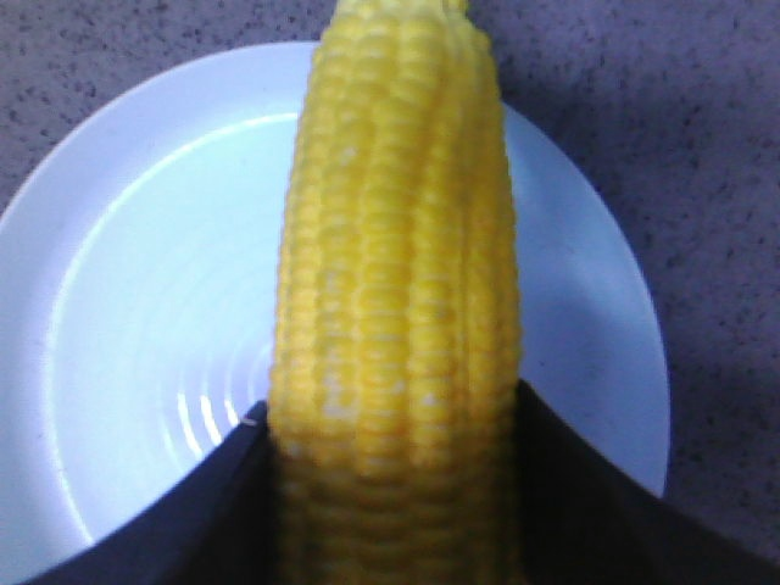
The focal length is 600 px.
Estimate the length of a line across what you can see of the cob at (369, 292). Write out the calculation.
True span ≈ 4.1 cm
Endpoints: (278, 293), (518, 291)
Apparent span = sqrt((518 - 278)^2 + (293 - 291)^2) = 240 px
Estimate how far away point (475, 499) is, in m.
0.08
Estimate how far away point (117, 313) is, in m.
0.18
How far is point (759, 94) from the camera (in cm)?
16.3
